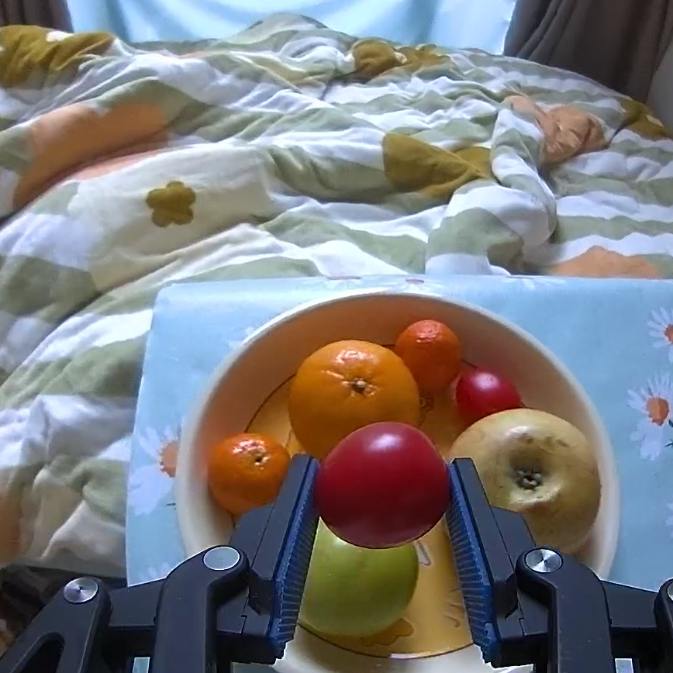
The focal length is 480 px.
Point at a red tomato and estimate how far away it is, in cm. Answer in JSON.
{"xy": [380, 488], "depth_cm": 10.3}
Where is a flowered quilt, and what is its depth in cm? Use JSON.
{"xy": [518, 158], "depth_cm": 66.3}
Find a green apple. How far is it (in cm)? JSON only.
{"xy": [358, 592], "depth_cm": 15.0}
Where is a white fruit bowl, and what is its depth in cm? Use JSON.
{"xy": [264, 365], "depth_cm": 23.2}
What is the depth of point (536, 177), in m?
0.66
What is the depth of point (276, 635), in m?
0.07
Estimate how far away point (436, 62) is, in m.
0.93
